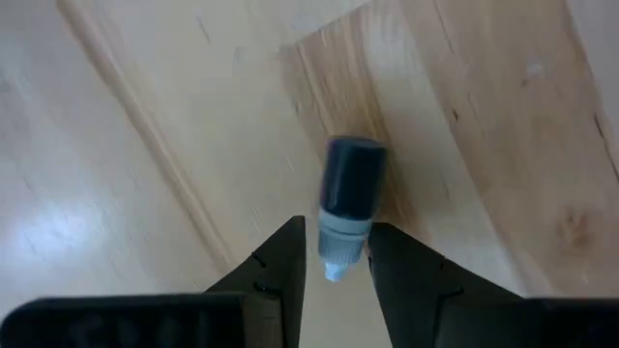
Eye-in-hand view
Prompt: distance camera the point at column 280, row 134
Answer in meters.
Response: 0.110 meters

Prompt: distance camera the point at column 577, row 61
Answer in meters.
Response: 0.094 meters

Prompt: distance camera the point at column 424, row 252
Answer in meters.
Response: 0.079 meters

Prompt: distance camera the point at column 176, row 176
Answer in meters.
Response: 0.119 meters

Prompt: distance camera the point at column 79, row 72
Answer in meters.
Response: 0.115 meters

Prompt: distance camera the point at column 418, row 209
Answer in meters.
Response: 0.109 meters

